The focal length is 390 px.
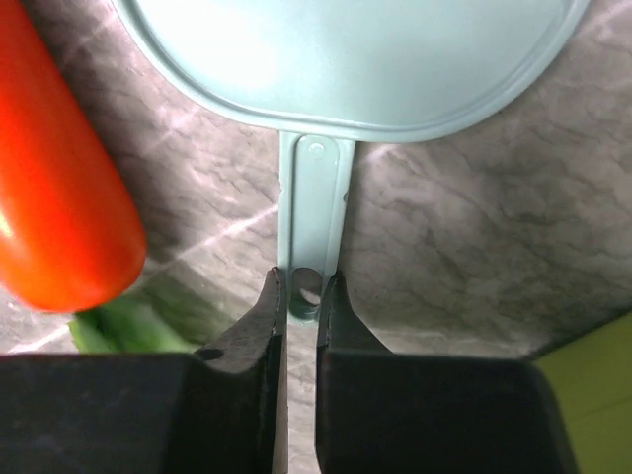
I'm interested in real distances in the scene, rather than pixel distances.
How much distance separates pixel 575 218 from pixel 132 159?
0.152 m

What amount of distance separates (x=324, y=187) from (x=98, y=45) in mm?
80

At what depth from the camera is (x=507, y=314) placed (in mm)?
154

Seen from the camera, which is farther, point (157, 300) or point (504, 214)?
point (157, 300)

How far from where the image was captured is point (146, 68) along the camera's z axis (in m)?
0.117

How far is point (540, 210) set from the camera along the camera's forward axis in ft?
0.421

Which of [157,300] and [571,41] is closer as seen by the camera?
[571,41]

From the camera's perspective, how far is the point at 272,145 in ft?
0.413

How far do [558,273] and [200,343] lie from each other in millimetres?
154

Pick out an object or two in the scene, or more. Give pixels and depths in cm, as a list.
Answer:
- orange carrot (54, 198): 10.8 cm

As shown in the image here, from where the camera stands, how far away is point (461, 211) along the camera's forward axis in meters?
0.132

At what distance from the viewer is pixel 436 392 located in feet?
0.101

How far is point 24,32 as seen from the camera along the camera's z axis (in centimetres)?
10.3

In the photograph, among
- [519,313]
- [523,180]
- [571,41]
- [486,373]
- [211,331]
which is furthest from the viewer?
[211,331]

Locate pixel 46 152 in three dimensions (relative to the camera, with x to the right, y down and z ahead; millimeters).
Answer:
(-76, -23, 105)

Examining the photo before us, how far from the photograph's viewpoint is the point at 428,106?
0.111 metres

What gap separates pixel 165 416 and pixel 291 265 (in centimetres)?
11.4

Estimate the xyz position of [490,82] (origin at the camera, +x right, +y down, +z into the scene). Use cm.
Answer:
(4.6, -4.2, 10.6)
